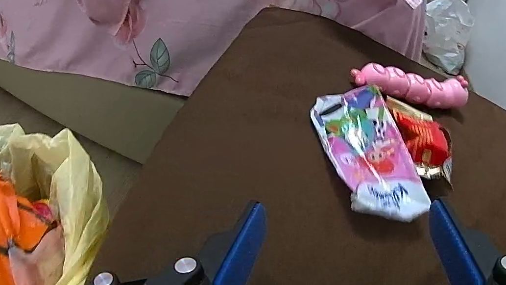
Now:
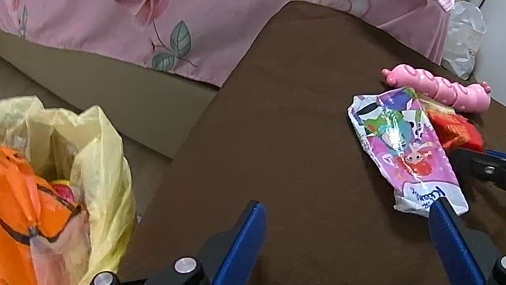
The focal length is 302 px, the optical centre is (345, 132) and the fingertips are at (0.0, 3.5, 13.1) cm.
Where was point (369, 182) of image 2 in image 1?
[330, 183]
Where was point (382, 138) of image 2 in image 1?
[344, 137]
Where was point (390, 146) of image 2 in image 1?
[352, 145]
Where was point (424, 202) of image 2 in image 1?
[383, 201]
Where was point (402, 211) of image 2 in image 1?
[358, 211]
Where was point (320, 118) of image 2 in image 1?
[286, 121]
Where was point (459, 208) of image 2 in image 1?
[422, 205]
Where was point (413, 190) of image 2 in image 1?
[371, 189]
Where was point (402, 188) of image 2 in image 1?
[357, 188]
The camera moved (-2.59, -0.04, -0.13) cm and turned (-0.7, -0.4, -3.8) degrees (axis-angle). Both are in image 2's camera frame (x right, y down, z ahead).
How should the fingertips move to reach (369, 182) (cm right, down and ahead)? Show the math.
Match in image 1: (330, 183)
Lens distortion: small
Corrected for the turn = (330, 183) rotated by (0.7, 0.4, 3.8) degrees = (329, 178)
Shift in x = 329 - 369 = -40 px
Pixels from centre = 329 - 345 = -16 px
Depth = (focal length · move right - pixels from centre · move ahead) / shift = (302 · (-2.59) - (-16) · (-0.13)) / (-40) = (-782.18 - 2.08) / (-40) = -784.26 / (-40) = 19.6 cm
Right of the camera = (x - centre x) · depth / focal length = (369 - 345) · 19.6 / 302 = 1.6 cm
Down from the camera = (y - centre y) · depth / focal length = (182 - 132) · 19.6 / 302 = 3.2 cm
Offset = (right, down, depth) - fingertips = (1.6, 3.2, 19.6) - (0.0, 3.5, 13.1) = (1.6, -0.3, 6.5) cm
Between the fingers? no
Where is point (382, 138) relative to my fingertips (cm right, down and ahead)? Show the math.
Match in image 1: (344, 137)
Lens distortion: small
Corrected for the turn = (344, 137) rotated by (0.7, 0.4, 3.8) degrees = (346, 133)
Shift in x = 346 - 382 = -36 px
Pixels from centre = 346 - 345 = 1 px
Depth = (focal length · move right - pixels from centre · move ahead) / shift = (302 · (-2.59) - 1 · (-0.13)) / (-36) = (-782.18 - (-0.13)) / (-36) = -782.05 / (-36) = 21.7 cm
Right of the camera = (x - centre x) · depth / focal length = (382 - 345) · 21.7 / 302 = 2.7 cm
Down from the camera = (y - centre y) · depth / focal length = (138 - 132) · 21.7 / 302 = 0.4 cm
Offset = (right, down, depth) - fingertips = (2.7, 0.4, 21.7) - (0.0, 3.5, 13.1) = (2.7, -3.1, 8.6) cm
Between the fingers? no
